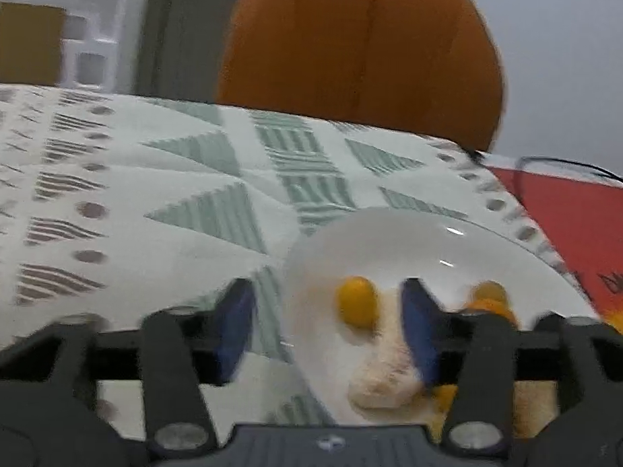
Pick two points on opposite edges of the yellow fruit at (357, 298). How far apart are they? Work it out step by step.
Actual span ≈ 2.9 cm
Endpoints: (357, 276), (357, 328)
Apparent span = 328 - 276 = 52 px
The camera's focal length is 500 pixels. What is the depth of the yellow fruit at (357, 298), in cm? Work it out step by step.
Depth = focal length × actual span / apparent span = 500 × 2.9 / 52 = 27.9 cm
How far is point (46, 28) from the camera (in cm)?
136.1
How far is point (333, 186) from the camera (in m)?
0.40
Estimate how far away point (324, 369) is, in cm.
22.3
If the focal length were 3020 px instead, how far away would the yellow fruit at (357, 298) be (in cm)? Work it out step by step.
Depth = focal length × actual span / apparent span = 3020 × 2.9 / 52 = 168.4 cm
